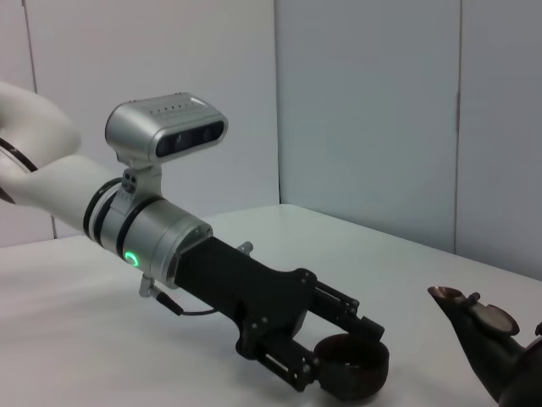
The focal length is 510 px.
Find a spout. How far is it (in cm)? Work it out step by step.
Pixel: (484, 328)
Edge pixels: (462, 345), (510, 318)
Size in the image = √((510 - 462)² + (345 - 318)²) = 55 px
Physical size ≈ 2.9 cm
Distance = focal length × physical size / size in the image = 510 × 2.9 / 55 = 26.9 cm
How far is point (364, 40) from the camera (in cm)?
73.5
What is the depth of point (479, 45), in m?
0.584
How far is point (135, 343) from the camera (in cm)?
44.0
